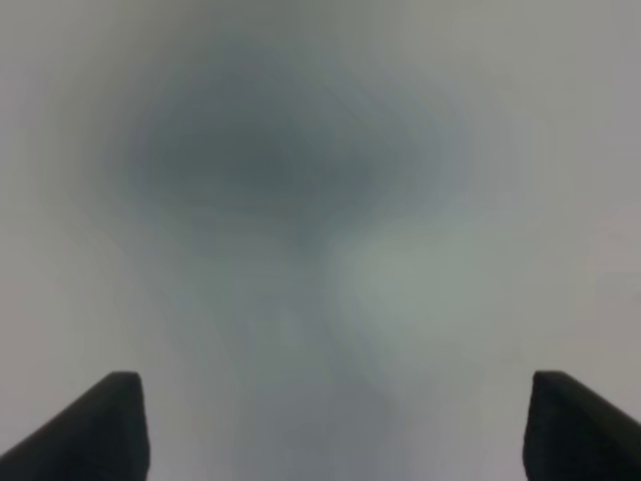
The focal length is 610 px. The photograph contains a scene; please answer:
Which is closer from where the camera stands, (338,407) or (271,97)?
(271,97)

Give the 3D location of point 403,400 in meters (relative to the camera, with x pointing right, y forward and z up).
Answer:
(0.038, 0.301, -0.077)

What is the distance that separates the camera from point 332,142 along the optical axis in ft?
0.891

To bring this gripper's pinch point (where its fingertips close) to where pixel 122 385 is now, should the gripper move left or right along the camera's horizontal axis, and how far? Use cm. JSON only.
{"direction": "left", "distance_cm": 4.0}

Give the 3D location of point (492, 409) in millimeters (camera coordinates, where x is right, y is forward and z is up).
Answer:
(82, 304, -82)

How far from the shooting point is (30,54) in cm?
25.9

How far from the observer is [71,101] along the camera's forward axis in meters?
0.264

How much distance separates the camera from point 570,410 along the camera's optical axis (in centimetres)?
10.4

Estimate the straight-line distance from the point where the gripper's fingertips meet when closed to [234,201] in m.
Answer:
0.167

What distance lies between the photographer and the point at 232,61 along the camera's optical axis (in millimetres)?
262

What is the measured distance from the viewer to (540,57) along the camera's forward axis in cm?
26.6

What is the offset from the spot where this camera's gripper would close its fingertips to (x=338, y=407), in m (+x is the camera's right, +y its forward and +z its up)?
(0.003, 0.177, -0.050)

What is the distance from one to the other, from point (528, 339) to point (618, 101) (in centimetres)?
11.6

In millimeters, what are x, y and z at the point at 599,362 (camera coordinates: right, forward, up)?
(134, 300, -58)

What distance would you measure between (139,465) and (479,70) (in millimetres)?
216

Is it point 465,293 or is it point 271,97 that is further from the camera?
point 465,293

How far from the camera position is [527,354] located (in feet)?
0.976

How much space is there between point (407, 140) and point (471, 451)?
159 mm

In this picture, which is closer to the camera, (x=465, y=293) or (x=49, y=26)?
(x=49, y=26)

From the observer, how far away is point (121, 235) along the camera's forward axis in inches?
10.97

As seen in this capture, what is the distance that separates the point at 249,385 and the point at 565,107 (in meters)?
0.195

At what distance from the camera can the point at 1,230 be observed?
0.276 metres

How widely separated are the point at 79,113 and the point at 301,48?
100 mm

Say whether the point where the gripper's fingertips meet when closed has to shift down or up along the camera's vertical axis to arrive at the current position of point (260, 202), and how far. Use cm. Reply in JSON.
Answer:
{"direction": "up", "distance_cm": 4.9}

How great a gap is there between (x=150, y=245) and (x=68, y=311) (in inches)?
1.99
